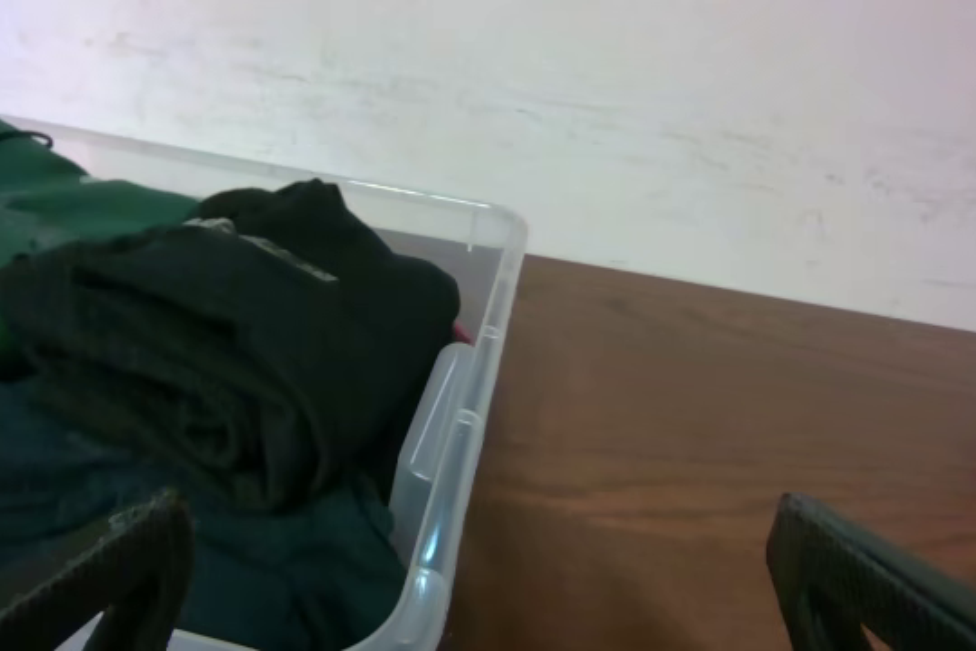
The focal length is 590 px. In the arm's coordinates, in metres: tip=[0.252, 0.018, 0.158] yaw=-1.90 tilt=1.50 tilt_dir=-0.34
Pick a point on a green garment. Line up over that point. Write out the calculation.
Green garment: pixel (4, 199)
Spot straight below the gripper: below the image
Offset right in the image ~ -0.203 m
Offset up in the image ~ 0.176 m
Image right, in the arm's axes = (cos(yaw), sin(yaw)) = (cos(-1.90), sin(-1.90)) = (-0.323, -0.946)
Image up, in the arm's axes = (-sin(yaw), cos(yaw)) = (0.946, -0.323)
Move = offset right * image right + offset up * image up = -0.203 * (-0.323, -0.946) + 0.176 * (0.946, -0.323) = (0.232, 0.135) m
New position = tip + move = (0.252, 0.018) + (0.232, 0.135) = (0.484, 0.153) m
Distance to move = sqrt(0.232**2 + 0.135**2) = 0.268 m
Already lined up (within 0.02 m)? 0.268 >= 0.02, so no
